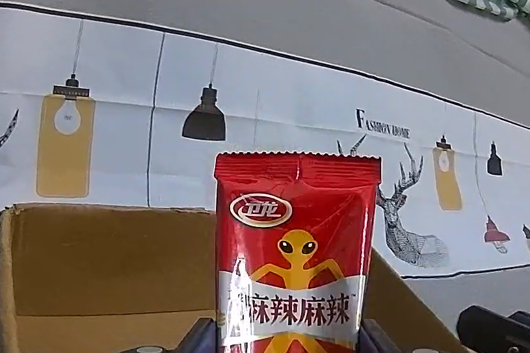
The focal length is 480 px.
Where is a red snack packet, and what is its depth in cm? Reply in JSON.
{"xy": [294, 313], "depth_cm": 14.6}
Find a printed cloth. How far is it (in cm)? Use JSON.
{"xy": [304, 92], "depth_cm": 64.8}
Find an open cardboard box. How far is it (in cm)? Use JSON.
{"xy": [95, 268], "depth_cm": 32.7}
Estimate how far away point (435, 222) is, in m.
0.77
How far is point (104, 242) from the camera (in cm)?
31.8
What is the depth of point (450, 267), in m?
0.72
